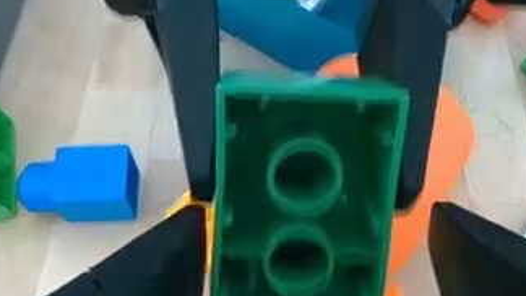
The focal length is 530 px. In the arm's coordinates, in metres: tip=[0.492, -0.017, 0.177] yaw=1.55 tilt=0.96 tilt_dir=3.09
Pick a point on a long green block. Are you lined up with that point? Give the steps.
Long green block: pixel (302, 239)
Spot straight below the gripper: (314, 220)
Error right in the picture: about -0.003 m
Error up in the picture: about -0.008 m
Picture right, in the arm's axes = (cos(yaw), sin(yaw)) = (cos(1.55), sin(1.55)) = (0.021, 1.000)
Picture up, in the arm's axes = (-sin(yaw), cos(yaw)) = (-1.000, 0.021)
Move = error right * picture right + error up * picture up = -0.003 * (0.021, 1.000) + (-0.008) * (-1.000, 0.021) = (0.008, -0.003) m
Goal = tip + move = (0.492, -0.017) + (0.008, -0.003) = (0.500, -0.020) m
Length of the move = sqrt(0.008^2 + (-0.003)^2) = 0.009 m
Lined up (within 0.02 m)? 0.009 < 0.02, so yes
